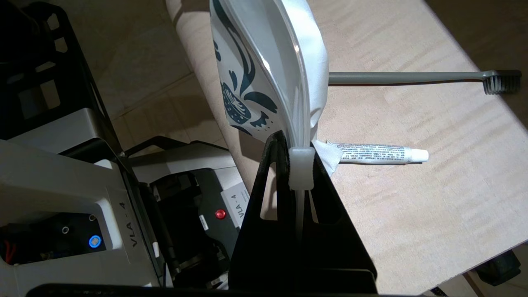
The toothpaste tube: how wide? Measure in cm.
About 1.5 centimetres across.
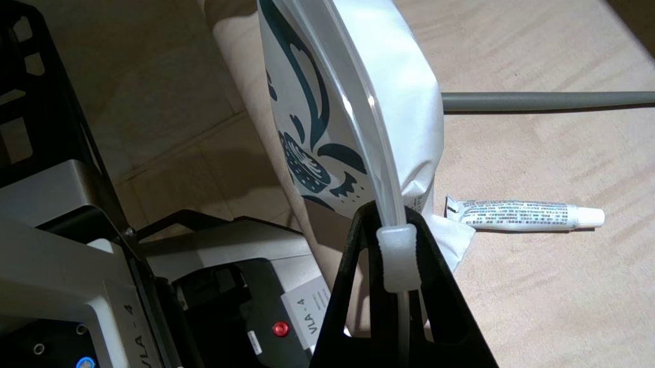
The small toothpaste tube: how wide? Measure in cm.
About 1.5 centimetres across.
